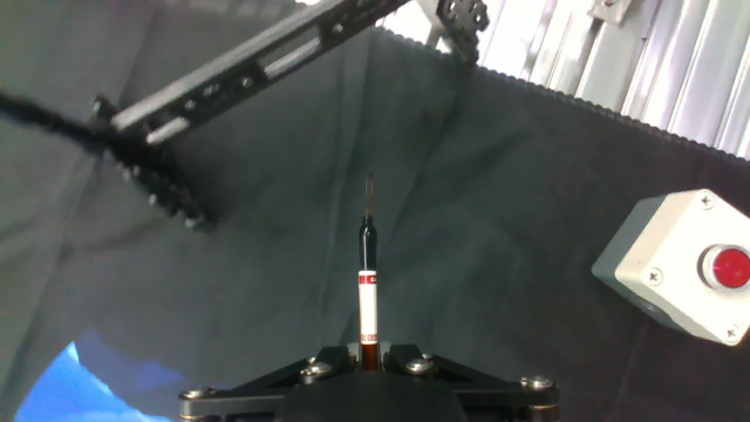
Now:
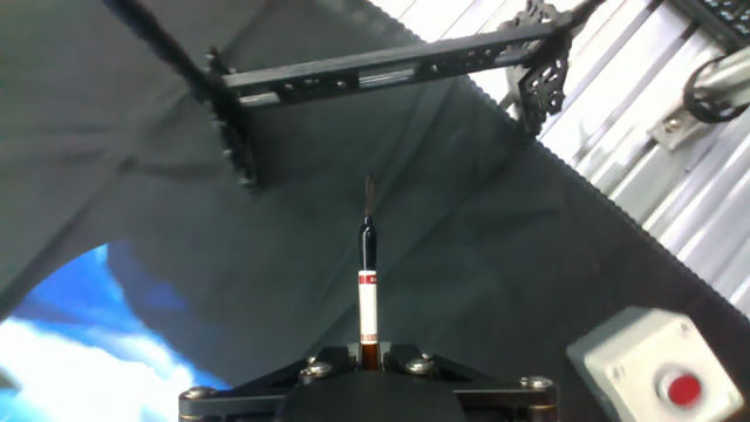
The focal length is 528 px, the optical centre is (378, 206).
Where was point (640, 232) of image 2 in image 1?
[620, 119]
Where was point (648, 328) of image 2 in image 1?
[669, 216]
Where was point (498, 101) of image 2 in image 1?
[424, 41]
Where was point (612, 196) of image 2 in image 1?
[578, 93]
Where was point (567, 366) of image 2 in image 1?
[599, 286]
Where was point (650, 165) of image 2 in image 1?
[605, 47]
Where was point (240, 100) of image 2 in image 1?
[147, 139]
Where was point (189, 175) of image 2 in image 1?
[133, 239]
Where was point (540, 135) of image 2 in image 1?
[481, 59]
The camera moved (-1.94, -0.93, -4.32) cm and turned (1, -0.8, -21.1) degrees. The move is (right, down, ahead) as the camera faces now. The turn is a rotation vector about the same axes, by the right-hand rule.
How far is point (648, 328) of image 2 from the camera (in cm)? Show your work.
Same point in image 1: (669, 216)
Lens distortion: small
With the camera's turn undone = (669, 216) rotated by (-1, 0.8, 21.1) degrees = (654, 332)
Disparity in x = 654 - 648 = 6 px, too small to triangulate
Depth by eye: about 39.9 cm
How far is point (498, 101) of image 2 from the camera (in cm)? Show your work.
Same point in image 1: (424, 41)
Lens distortion: small
With the camera's turn undone = (424, 41) rotated by (-1, 0.8, 21.1) degrees = (486, 79)
Disparity in y = 79 - 101 = -22 px
Pixels from centre = 79 - 206 = -127 px
Depth = (focal length * move down - pixels from centre * move ahead) / disparity = (528 * (-0.93) - (-127) * (-4.32)) / (-22) = (-491.04 - 548.64) / (-22) = -1039.68 / (-22) = 47.3 cm
